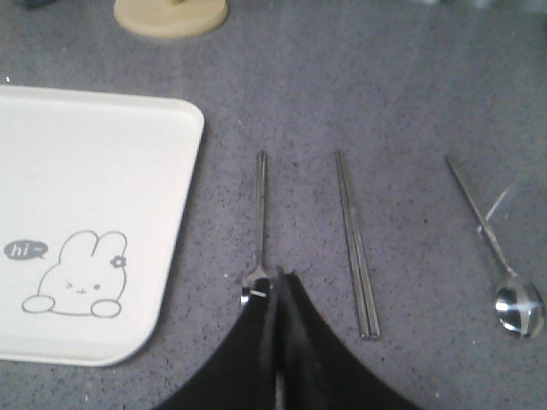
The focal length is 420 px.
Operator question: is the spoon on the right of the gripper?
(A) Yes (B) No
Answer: (A) Yes
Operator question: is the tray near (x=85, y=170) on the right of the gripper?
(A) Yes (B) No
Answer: (B) No
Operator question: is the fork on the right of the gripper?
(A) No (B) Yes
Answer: (A) No
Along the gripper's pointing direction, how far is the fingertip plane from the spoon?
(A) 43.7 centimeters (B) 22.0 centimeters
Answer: (B) 22.0 centimeters
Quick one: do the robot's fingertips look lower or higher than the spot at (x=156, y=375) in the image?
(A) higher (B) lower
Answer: (A) higher
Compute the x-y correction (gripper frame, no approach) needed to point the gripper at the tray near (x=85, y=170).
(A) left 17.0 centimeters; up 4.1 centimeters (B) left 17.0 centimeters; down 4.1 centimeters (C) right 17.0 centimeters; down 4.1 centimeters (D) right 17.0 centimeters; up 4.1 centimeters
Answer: (B) left 17.0 centimeters; down 4.1 centimeters
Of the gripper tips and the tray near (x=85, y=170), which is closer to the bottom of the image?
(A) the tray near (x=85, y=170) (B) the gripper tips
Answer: (B) the gripper tips
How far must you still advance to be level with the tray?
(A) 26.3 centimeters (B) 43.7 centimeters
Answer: (A) 26.3 centimeters
